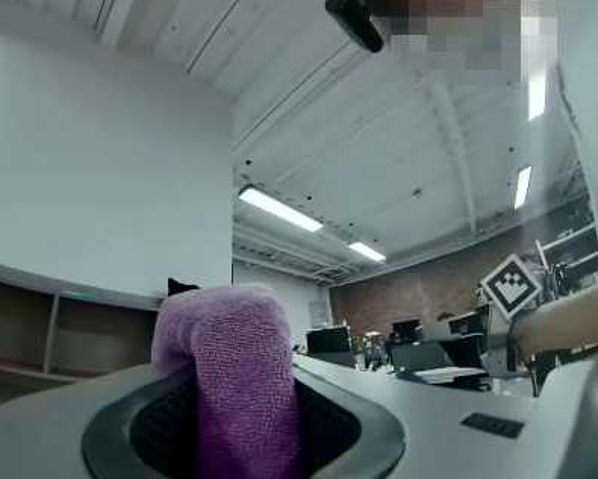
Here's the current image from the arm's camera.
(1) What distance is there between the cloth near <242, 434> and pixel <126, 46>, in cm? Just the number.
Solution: 192.7
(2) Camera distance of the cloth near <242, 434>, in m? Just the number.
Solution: 0.076
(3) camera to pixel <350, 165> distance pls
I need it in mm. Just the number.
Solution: 2609
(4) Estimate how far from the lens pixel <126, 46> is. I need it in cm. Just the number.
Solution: 93.9
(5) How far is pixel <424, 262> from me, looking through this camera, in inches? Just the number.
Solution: 199.0
